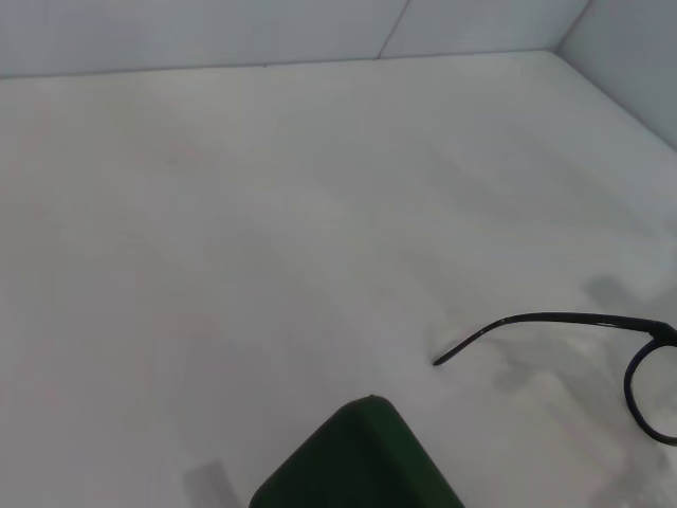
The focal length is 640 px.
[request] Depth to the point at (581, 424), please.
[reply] 366 millimetres
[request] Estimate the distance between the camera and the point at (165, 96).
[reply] 408 millimetres
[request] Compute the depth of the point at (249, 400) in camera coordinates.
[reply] 284 millimetres
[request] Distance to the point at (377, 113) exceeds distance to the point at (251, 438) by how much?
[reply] 245 millimetres
